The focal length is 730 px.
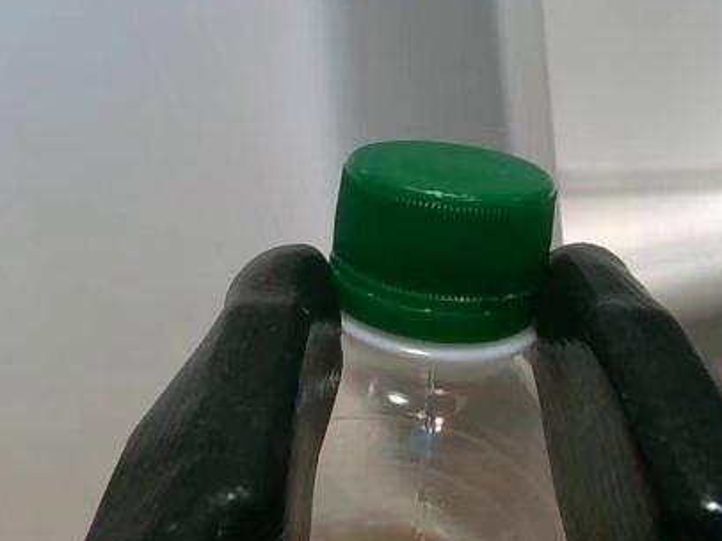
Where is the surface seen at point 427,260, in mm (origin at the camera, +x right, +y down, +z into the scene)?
(8, -1, 85)

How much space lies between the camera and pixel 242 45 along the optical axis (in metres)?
0.165

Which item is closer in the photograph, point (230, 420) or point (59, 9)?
point (230, 420)

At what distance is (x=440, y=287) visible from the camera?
0.086 m

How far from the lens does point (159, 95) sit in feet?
0.525

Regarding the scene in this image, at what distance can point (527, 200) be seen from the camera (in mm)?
85

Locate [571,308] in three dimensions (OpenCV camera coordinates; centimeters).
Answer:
(2.4, 0.4, 8.1)

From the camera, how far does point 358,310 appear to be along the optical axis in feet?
0.301

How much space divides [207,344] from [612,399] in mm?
40

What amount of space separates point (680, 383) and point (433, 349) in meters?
0.031

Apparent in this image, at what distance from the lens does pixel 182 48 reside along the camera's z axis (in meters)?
0.160

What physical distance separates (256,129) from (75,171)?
4.1cm

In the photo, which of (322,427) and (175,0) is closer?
(322,427)

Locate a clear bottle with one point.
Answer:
[429,477]

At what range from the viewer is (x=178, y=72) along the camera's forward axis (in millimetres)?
161

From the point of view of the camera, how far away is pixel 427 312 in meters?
0.088

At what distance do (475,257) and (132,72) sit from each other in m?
0.105

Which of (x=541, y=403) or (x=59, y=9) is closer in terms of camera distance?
(x=541, y=403)

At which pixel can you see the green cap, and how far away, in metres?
(443, 237), 0.083 metres
